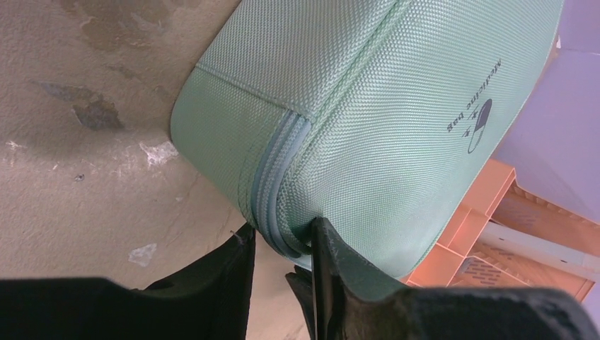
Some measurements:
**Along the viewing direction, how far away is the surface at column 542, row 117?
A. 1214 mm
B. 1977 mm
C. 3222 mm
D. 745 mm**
D.

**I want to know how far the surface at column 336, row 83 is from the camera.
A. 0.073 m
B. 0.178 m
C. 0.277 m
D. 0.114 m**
D.

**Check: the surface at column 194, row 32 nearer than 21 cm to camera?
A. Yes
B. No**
A.

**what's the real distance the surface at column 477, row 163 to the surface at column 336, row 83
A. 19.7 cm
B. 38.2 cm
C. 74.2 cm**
A.

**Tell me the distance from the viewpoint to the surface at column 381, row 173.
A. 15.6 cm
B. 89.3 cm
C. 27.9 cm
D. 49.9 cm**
A.

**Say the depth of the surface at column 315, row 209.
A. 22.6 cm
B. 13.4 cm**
B.

